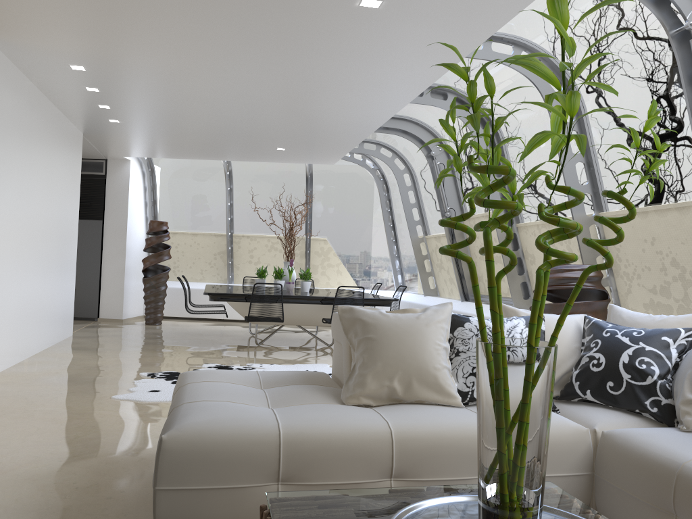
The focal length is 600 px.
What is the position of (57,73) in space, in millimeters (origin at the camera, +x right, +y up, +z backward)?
(-2821, 1818, -5852)

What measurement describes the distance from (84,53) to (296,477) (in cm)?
447

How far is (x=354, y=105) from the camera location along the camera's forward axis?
21.4 feet

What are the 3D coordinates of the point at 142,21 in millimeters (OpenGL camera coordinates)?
(-1527, 1786, -4493)

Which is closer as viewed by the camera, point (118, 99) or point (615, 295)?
point (615, 295)

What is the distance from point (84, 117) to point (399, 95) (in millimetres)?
4156

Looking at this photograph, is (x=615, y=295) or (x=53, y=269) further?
(x=53, y=269)

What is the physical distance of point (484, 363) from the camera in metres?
1.49

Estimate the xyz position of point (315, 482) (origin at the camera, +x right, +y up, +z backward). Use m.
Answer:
(-0.12, -0.87, -2.35)

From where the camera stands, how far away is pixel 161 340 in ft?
27.6

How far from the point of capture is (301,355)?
25.0ft

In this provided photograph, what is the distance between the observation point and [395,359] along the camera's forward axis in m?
2.84

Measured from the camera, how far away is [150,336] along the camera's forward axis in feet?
29.1

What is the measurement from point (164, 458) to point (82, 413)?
94.0 inches

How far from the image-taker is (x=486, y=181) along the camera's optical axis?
1713 millimetres

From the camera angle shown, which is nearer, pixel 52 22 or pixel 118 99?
pixel 52 22

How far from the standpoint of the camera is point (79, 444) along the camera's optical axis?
3566mm

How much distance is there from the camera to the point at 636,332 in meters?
2.98

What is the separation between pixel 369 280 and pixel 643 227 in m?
7.35

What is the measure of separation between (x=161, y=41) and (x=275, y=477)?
3.87 meters

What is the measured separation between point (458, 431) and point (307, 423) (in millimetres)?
638

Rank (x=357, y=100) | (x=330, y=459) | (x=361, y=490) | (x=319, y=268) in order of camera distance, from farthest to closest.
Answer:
(x=319, y=268), (x=357, y=100), (x=330, y=459), (x=361, y=490)

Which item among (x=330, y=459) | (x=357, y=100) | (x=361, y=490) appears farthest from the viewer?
(x=357, y=100)
